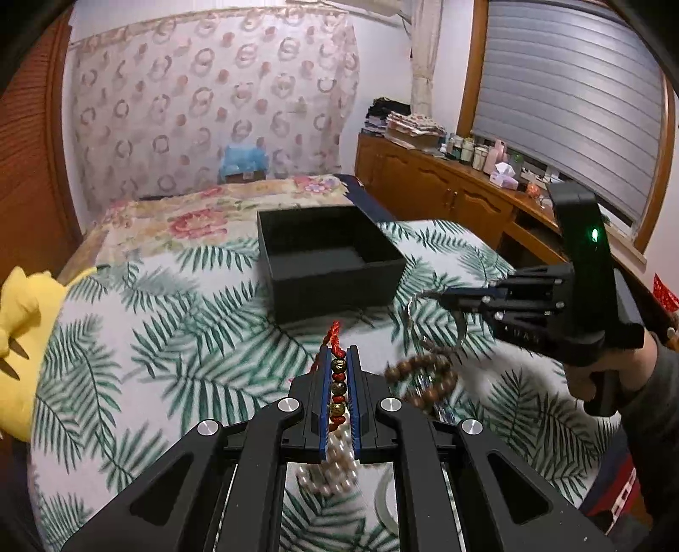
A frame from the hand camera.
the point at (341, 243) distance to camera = 0.34 metres
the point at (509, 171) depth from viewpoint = 1.09 metres
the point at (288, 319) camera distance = 0.24 metres
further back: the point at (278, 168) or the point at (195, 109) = the point at (278, 168)
